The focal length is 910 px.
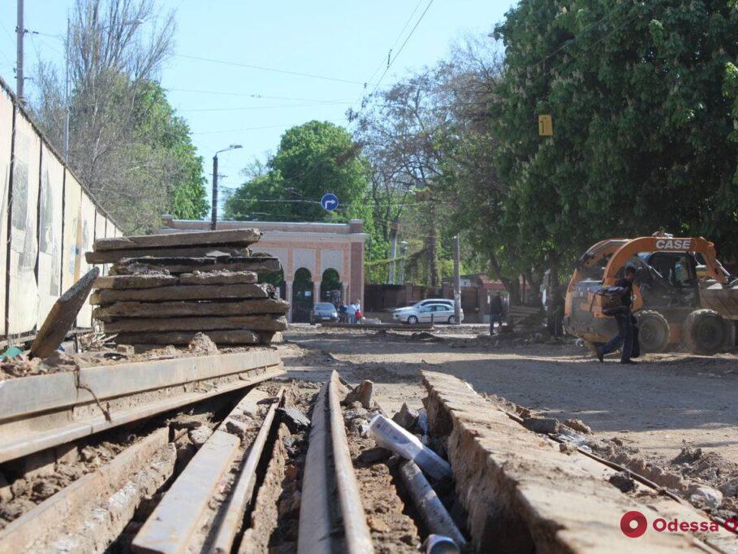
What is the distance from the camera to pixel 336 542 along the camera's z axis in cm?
363

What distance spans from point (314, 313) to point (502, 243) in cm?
2254

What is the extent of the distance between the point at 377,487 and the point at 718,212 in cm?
1907

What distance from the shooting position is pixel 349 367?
17.8 metres

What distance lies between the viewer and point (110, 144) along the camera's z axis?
4018cm

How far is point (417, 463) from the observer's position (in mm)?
5808

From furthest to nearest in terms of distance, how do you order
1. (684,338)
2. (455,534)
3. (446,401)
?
(684,338) > (446,401) > (455,534)

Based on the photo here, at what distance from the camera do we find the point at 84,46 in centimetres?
3806

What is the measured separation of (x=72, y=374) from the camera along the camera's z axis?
449 cm

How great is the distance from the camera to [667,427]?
8.92 metres

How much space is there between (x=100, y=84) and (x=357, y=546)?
1506 inches

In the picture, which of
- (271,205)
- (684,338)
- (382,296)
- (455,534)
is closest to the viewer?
(455,534)

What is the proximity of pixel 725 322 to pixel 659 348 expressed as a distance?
1.66 m

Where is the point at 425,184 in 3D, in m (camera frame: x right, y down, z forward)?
(2.47, -4.01, 39.62)

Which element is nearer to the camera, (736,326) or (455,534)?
(455,534)

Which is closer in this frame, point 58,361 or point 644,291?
point 58,361

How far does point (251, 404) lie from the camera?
8.80 meters

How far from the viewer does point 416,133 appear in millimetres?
39598

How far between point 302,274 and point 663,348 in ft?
150

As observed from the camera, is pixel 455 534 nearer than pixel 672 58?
Yes

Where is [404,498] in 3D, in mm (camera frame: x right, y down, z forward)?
(203, 1259, 5189)

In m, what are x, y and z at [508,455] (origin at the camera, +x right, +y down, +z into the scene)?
(0.68, 0.87, 4.44)

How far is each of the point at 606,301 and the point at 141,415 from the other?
47.3ft
